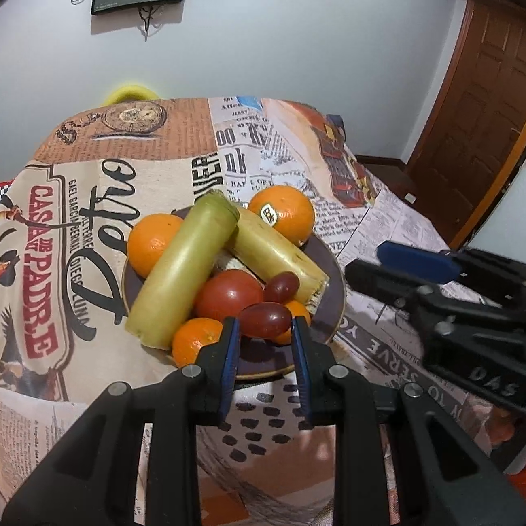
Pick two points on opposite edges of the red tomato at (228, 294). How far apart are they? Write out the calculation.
Physical size: about 4.7 cm
Edges: (196, 314), (255, 278)
Size in the image = sqrt((255 - 196)^2 + (314 - 278)^2) = 69 px
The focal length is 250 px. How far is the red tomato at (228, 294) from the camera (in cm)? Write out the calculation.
Depth = focal length * physical size / size in the image = 250 * 4.7 / 69 = 17.0 cm
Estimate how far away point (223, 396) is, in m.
0.072
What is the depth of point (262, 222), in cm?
19.9
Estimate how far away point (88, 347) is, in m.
0.148
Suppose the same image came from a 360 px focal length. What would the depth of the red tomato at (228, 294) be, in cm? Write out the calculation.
Depth = focal length * physical size / size in the image = 360 * 4.7 / 69 = 24.5 cm
